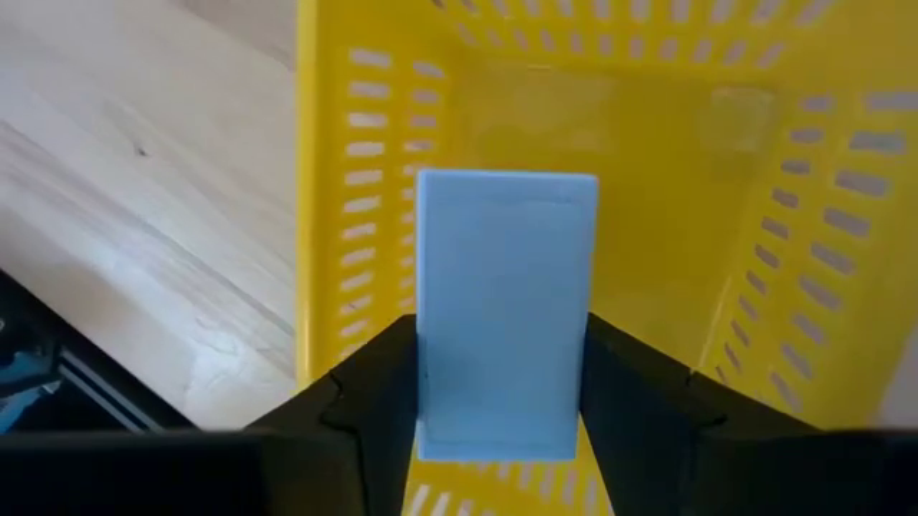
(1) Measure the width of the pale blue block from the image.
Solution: 1.3 inches
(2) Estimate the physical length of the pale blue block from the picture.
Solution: 2.3 inches
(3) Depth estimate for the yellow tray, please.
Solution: 3.8 inches
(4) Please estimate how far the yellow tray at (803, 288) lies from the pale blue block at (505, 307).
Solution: 2.5 inches
